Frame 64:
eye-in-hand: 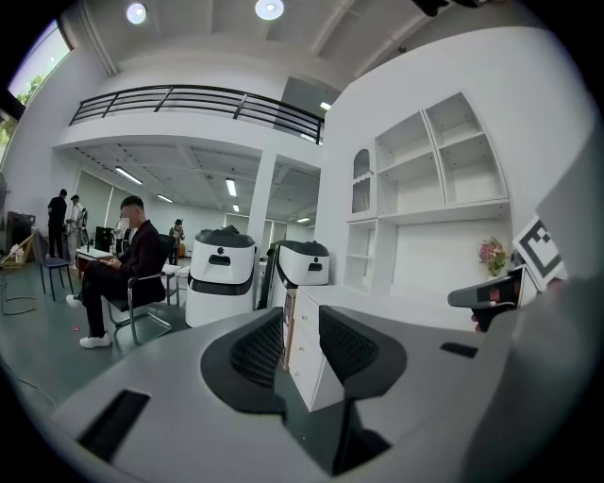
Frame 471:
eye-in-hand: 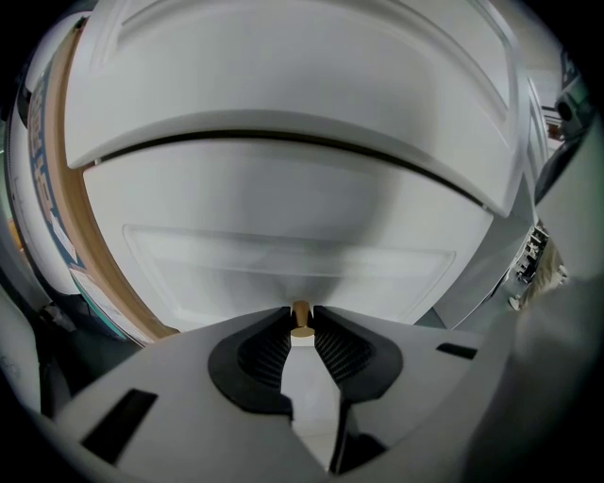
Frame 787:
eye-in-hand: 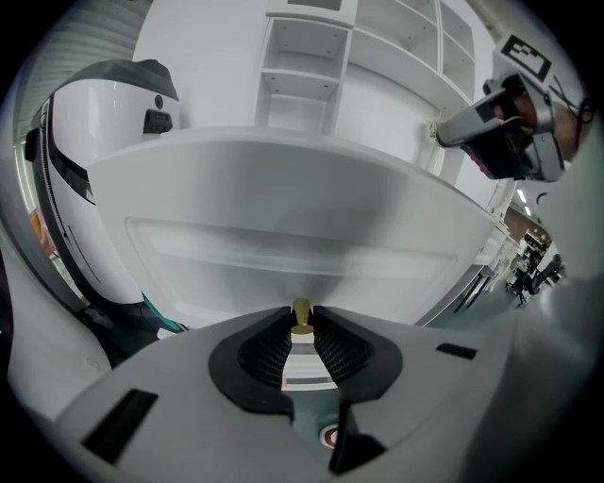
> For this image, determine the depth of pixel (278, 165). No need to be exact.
Pixel (278, 165) sits about 7 centimetres away.
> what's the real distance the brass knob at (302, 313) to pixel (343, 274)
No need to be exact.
Somewhere around 5 centimetres.
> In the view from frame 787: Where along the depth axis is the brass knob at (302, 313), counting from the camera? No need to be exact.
Roughly 11 centimetres.
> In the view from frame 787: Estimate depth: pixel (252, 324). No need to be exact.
That's 8 centimetres.
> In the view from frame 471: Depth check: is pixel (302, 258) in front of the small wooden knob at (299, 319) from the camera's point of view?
yes
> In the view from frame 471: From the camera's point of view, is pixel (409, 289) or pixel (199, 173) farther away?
Pixel (409, 289), it's more distant.
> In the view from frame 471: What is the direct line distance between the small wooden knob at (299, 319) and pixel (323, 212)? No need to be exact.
About 9 centimetres.
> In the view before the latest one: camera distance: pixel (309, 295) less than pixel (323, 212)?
no
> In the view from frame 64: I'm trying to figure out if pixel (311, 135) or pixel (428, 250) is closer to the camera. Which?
Should be pixel (428, 250).
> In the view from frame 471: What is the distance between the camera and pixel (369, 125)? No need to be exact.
4 centimetres.
